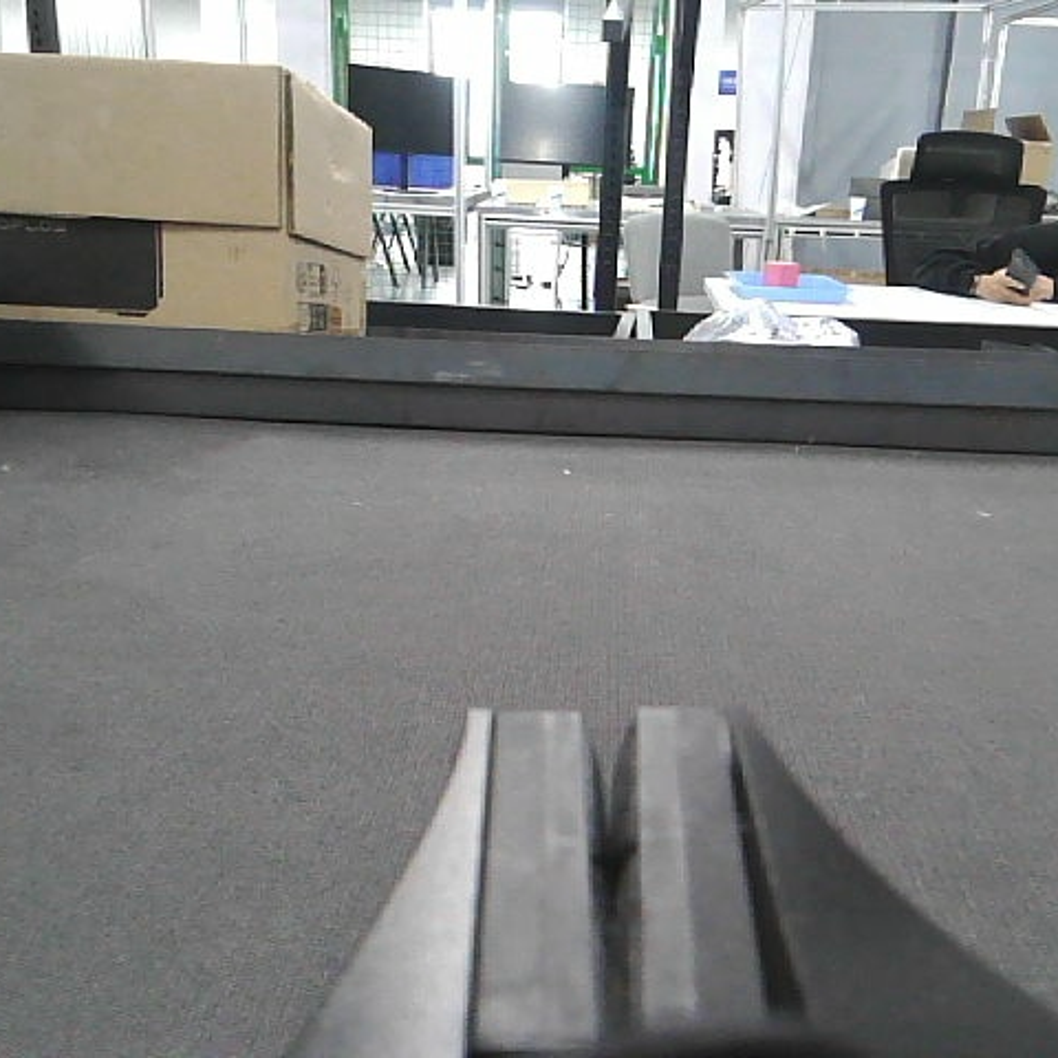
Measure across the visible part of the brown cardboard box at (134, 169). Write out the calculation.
Actual span ≈ 20.9 cm
Endpoints: (127, 321), (140, 59)
Span in pixels = √((140 - 127)² + (321 - 59)²) = 262 px
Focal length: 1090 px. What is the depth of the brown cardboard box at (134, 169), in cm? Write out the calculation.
Depth = focal length × actual span / span in pixels = 1090 × 20.9 / 262 = 87.0 cm
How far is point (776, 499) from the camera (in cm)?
76.2
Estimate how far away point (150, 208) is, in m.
0.898
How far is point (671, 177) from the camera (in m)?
1.822
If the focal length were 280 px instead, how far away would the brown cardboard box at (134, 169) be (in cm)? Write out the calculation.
Depth = focal length × actual span / span in pixels = 280 × 20.9 / 262 = 22.3 cm
